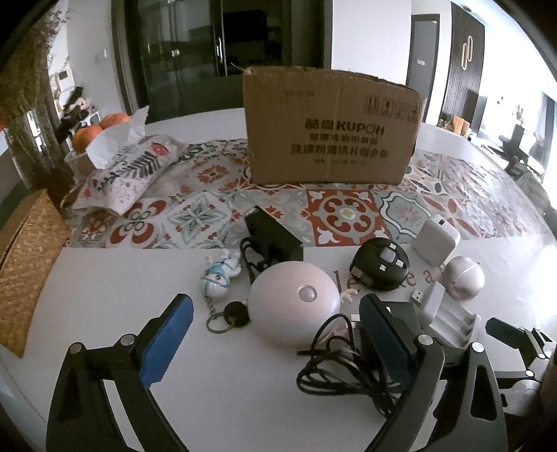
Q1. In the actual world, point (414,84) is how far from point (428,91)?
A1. 0.426 metres

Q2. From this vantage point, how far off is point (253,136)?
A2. 0.230 metres

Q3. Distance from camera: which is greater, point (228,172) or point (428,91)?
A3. Point (428,91)

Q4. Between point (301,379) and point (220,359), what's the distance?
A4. 0.069 metres

